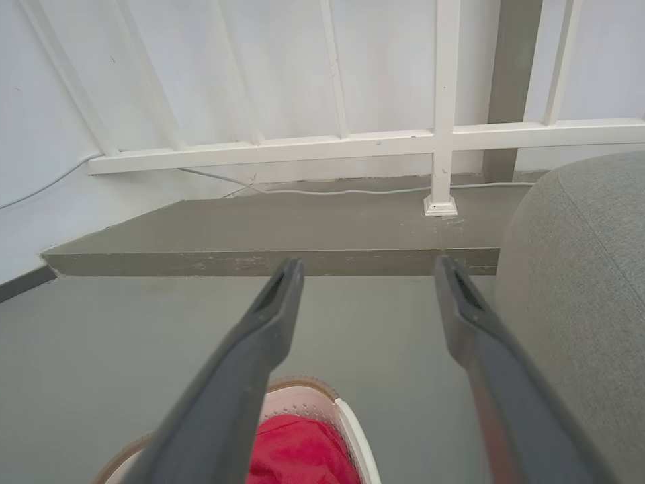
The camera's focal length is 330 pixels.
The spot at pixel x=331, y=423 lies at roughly 39.6 cm from the camera.
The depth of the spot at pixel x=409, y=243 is 66.9 cm.
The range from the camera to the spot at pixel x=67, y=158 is 83.6 cm.
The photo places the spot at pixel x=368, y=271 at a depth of 70.8 cm.
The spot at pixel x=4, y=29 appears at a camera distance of 67.5 cm.
